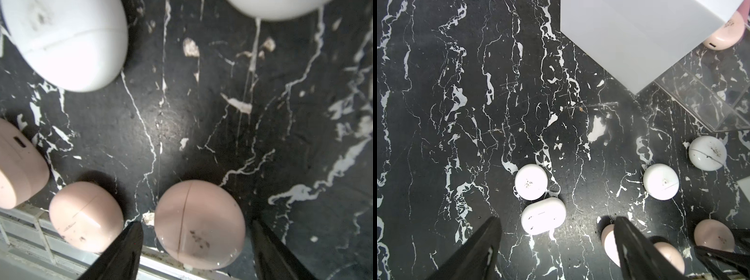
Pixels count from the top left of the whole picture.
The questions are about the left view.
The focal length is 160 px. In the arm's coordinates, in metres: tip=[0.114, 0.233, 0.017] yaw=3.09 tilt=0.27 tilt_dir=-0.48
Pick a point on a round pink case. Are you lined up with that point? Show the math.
Round pink case: pixel (199, 224)
Spot straight below the gripper: (198, 228)
Offset right in the picture: about 0.003 m
Offset up in the picture: about 0.016 m
Picture right, in the arm's axes = (cos(yaw), sin(yaw)) = (cos(3.09), sin(3.09)) = (-0.999, 0.052)
Picture up, in the arm's axes = (-sin(yaw), cos(yaw)) = (-0.052, -0.999)
Move = offset right * picture right + offset up * picture up = 0.003 * (-0.999, 0.052) + 0.016 * (-0.052, -0.999) = (-0.004, -0.016) m
Goal = tip + move = (0.114, 0.233) + (-0.004, -0.016) = (0.110, 0.217) m
Length of the move = sqrt((-0.004)^2 + (-0.016)^2) = 0.016 m
Lined up (within 0.02 m)? 0.016 < 0.02, so yes
